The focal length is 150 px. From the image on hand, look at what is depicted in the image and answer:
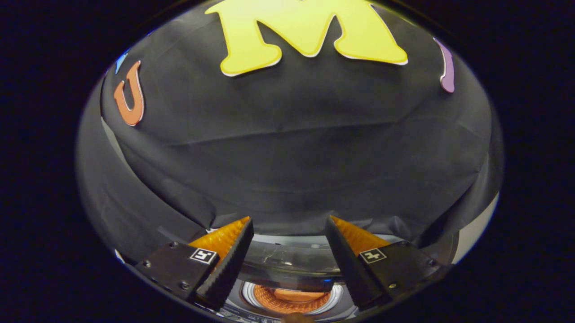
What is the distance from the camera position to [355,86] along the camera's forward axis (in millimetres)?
231

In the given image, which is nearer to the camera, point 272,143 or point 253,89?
point 253,89

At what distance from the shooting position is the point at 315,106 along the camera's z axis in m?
0.277

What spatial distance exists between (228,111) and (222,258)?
326 mm

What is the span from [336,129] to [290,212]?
0.382 meters

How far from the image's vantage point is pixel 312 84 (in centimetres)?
23.8

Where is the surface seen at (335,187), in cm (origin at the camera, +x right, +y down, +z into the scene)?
(14.2, 9.1, 45.2)

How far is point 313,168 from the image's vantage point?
1.334 feet

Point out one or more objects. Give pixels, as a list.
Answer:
- orange garment [292,299]

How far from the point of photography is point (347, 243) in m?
0.088

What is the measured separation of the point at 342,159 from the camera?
0.377m

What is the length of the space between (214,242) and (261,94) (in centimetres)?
29.2

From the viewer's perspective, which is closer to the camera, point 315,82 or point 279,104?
point 315,82

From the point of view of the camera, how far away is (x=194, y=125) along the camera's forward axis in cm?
32.6

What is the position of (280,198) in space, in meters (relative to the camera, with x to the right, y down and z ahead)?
(-0.041, 0.143, 0.499)

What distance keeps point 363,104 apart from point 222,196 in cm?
61.7

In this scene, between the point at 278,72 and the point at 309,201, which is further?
the point at 309,201

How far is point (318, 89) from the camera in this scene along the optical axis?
0.805 ft
